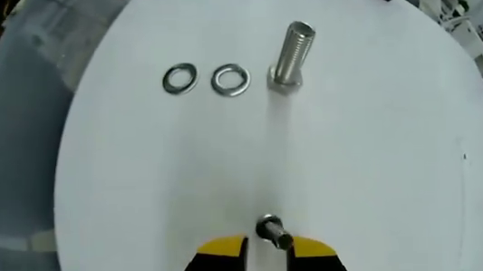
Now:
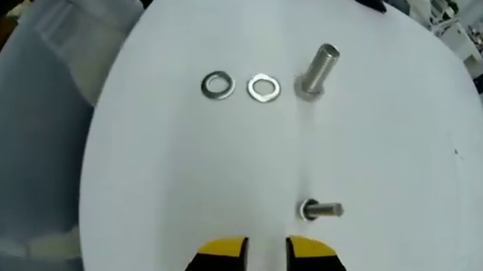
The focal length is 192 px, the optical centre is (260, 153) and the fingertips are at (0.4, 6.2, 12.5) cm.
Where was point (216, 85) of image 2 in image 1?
[179, 78]
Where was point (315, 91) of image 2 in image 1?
[291, 82]
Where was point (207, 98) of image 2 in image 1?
[168, 93]
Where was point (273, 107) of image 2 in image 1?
[241, 100]
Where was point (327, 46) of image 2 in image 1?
[298, 25]
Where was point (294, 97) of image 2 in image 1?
[267, 89]
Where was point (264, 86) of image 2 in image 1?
[231, 78]
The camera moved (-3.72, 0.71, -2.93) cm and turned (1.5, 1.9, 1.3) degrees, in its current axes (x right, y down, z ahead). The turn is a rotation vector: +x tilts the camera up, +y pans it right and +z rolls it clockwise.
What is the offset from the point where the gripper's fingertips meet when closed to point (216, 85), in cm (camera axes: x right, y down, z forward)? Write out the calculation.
Same point in image 1: (179, 78)
Lens distortion: too large to triangulate
Estimated depth ≈ 19.1 cm
Right of the camera ≈ -4.7 cm
Down from the camera ≈ -7.2 cm
From the fingertips = (right, down, depth) - fingertips = (-4.7, -7.2, 19.1) - (0.4, 6.2, 12.5) = (-5.1, -13.4, 6.6) cm
If I closed now, would that point be between the fingertips? no
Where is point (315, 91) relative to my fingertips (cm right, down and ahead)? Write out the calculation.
Same point in image 1: (291, 82)
Lens distortion: too large to triangulate
Estimated depth ≈ 19.1 cm
Right of the camera ≈ 5.9 cm
Down from the camera ≈ -6.5 cm
From the fingertips = (right, down, depth) - fingertips = (5.9, -6.5, 19.1) - (0.4, 6.2, 12.5) = (5.5, -12.7, 6.6) cm
If I closed now, would that point be between the fingertips? no
